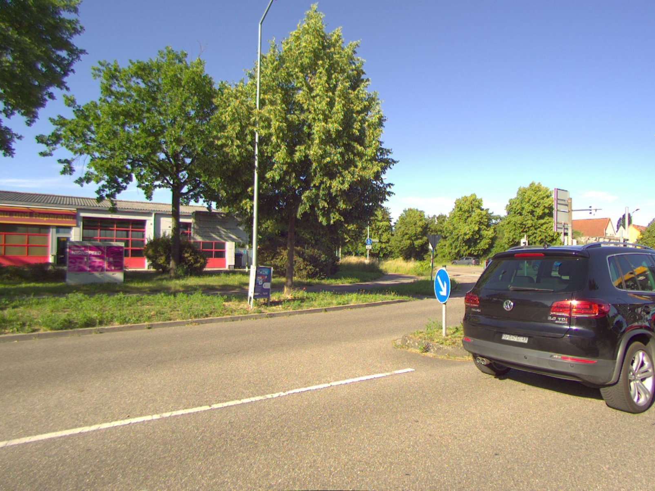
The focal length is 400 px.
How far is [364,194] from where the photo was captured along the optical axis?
531 inches

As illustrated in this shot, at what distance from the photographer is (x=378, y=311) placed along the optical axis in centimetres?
1138

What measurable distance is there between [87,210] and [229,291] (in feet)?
60.5

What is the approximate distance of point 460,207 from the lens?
7190 cm

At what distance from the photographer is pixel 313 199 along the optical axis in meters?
12.6

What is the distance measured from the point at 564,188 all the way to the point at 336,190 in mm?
29339

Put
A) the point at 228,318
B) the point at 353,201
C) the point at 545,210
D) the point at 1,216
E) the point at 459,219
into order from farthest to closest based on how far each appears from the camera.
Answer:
the point at 459,219, the point at 545,210, the point at 1,216, the point at 353,201, the point at 228,318

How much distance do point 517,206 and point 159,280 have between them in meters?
57.3

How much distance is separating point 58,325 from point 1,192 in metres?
25.9

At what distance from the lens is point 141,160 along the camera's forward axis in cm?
1714

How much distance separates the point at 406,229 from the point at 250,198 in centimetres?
6809

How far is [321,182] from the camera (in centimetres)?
1230

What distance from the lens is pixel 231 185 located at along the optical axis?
40.7ft

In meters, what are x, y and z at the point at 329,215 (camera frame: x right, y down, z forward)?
(0.07, -0.94, 12.94)

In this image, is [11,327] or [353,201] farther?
[353,201]

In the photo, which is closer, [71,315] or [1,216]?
[71,315]

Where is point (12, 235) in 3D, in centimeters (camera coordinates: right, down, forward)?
(-1967, -61, 2533)

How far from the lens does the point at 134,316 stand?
30.8ft

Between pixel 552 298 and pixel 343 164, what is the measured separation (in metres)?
9.27

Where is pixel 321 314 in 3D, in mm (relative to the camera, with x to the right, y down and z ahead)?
(-149, 1763, 10637)

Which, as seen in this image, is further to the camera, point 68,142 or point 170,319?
point 68,142

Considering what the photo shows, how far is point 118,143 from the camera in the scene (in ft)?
58.1

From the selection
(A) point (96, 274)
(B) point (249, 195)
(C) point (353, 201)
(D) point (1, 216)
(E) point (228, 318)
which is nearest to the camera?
(E) point (228, 318)
